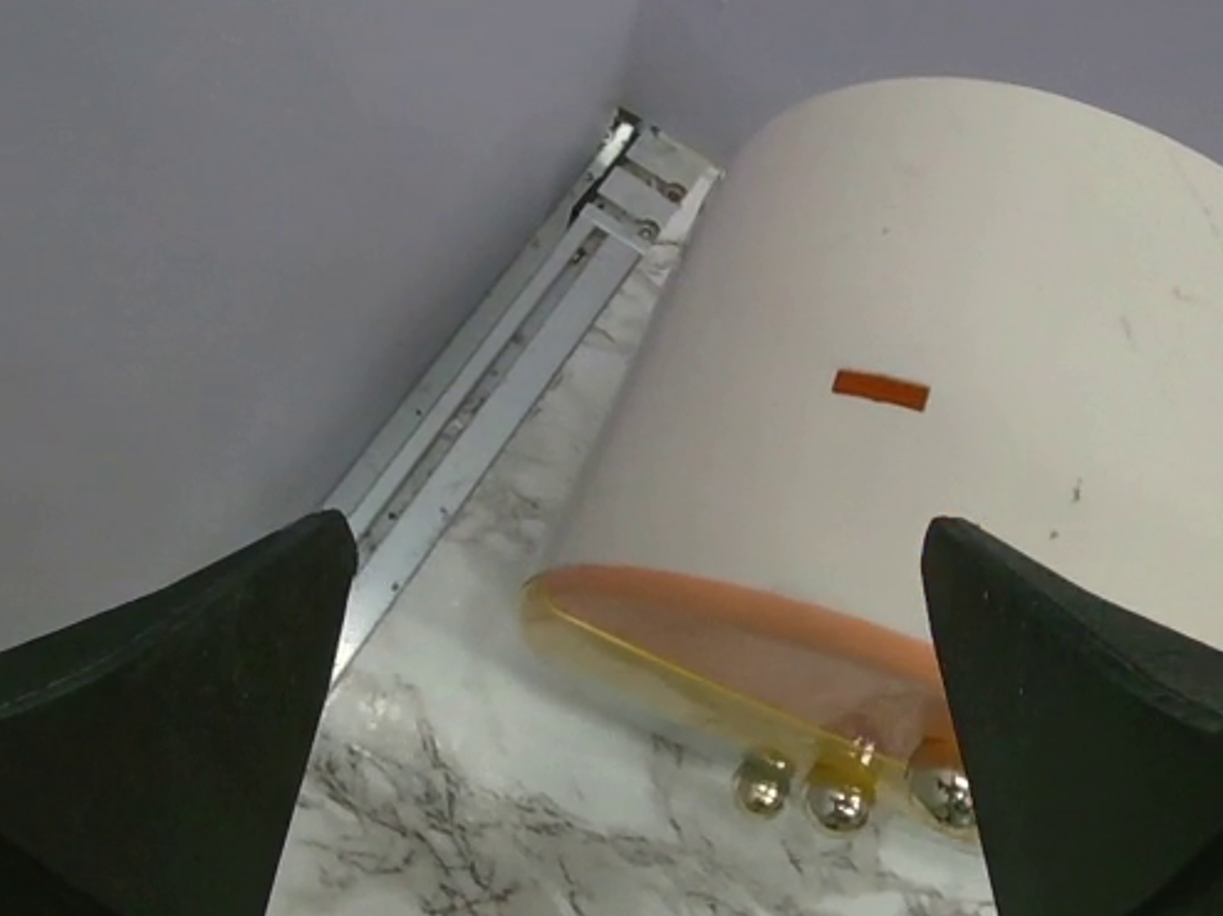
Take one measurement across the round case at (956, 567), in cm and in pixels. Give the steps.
Physical size ≈ 22.0 cm
Edges: (833, 825), (1164, 136)
Size in the image = √((1164 - 833)² + (825 - 136)²) = 764 px
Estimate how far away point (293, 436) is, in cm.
37.5
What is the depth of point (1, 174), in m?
0.173
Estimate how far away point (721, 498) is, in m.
0.225
